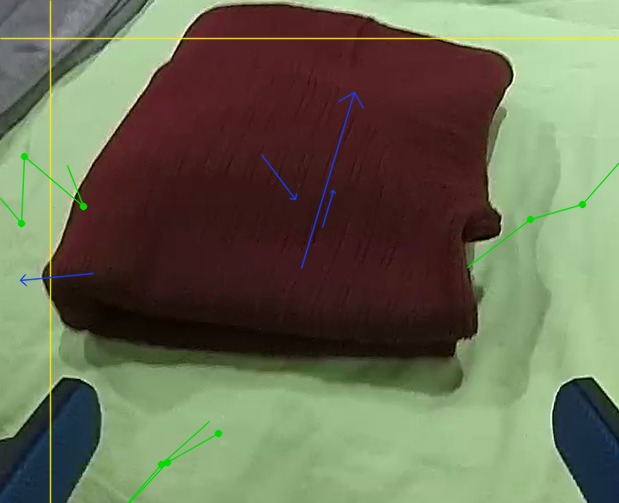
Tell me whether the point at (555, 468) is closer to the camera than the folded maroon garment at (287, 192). yes
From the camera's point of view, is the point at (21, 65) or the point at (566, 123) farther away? The point at (21, 65) lies farther out.
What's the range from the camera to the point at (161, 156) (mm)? About 273 millimetres.
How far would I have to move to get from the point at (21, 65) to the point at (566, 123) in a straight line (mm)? Close to 560 millimetres.
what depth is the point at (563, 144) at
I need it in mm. 306 millimetres.
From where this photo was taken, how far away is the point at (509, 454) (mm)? Approximately 202 millimetres.
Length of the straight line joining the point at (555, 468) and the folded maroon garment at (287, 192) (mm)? Best guess: 172 millimetres.
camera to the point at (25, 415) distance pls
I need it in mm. That's 279 millimetres.
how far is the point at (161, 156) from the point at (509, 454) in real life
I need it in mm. Around 221 millimetres.
